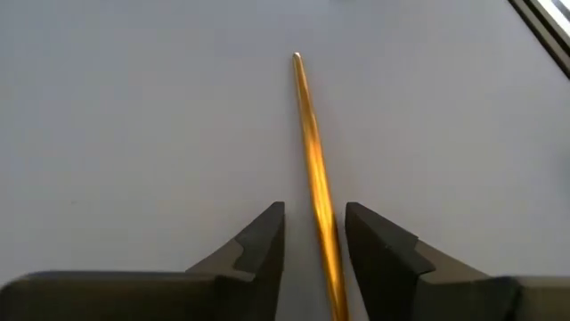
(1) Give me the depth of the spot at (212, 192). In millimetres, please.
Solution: Around 101 mm.
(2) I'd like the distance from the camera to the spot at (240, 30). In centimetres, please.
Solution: 14 cm, roughly.
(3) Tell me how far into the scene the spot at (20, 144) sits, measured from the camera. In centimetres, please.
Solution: I'd say 10 cm.
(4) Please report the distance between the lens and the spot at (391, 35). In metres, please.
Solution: Depth: 0.15 m.
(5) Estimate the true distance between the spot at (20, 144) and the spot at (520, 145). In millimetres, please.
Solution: approx 196 mm
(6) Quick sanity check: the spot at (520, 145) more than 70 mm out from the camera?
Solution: Yep
